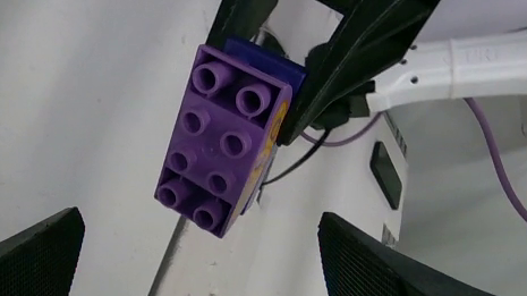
The purple lego at (234, 109) lies ahead of the gripper tips, along the gripper axis, by 2.0 cm.
The forward offset of the purple rounded brick at (254, 98) from the gripper's fingertips along the approach axis is 2.3 cm.
